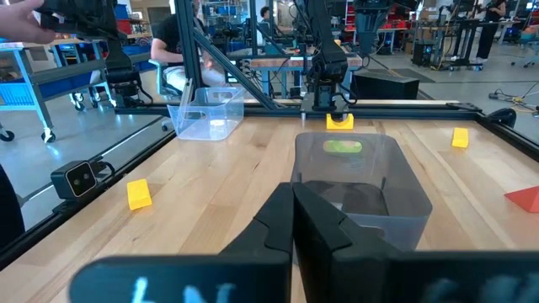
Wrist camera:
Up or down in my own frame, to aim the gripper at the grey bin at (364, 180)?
Down.
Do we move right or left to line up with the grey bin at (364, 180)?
right
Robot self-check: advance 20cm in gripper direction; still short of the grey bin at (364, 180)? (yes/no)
Yes.
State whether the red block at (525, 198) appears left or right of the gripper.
right
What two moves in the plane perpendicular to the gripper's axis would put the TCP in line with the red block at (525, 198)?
Right: 32.7cm; down: 12.8cm.
